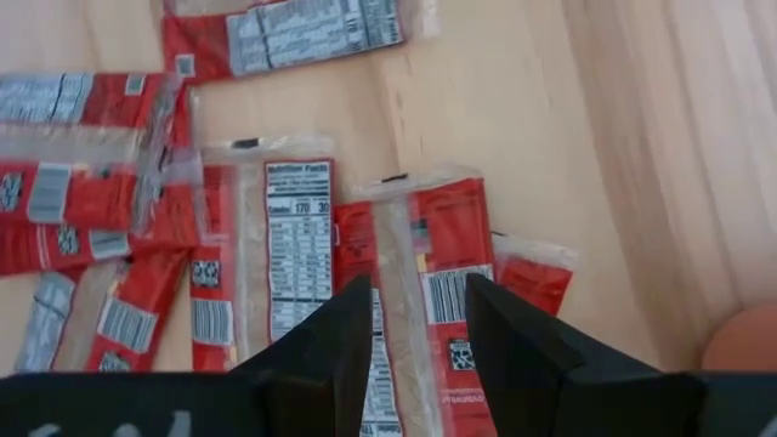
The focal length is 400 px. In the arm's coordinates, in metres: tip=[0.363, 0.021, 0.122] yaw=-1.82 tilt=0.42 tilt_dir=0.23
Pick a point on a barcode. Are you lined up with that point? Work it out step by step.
Barcode: pixel (448, 296)
Going straight down, the gripper lands at: (442, 258)
Gap right in the image: about 0.003 m
Gap up in the image: about -0.020 m
Image right, in the arm's axes = (cos(yaw), sin(yaw)) = (cos(-1.82), sin(-1.82)) = (-0.247, -0.969)
Image up, in the arm's axes = (-sin(yaw), cos(yaw)) = (0.969, -0.247)
Move = gap right * image right + gap up * image up = 0.003 * (-0.247, -0.969) + (-0.020) * (0.969, -0.247) = (-0.020, 0.002) m
Goal = tip + move = (0.363, 0.021) + (-0.020, 0.002) = (0.343, 0.023) m
Length of the move = sqrt((-0.020)^2 + 0.002^2) = 0.02010 m
Lined up (within 0.02 m)? 0.02010 >= 0.02, so no
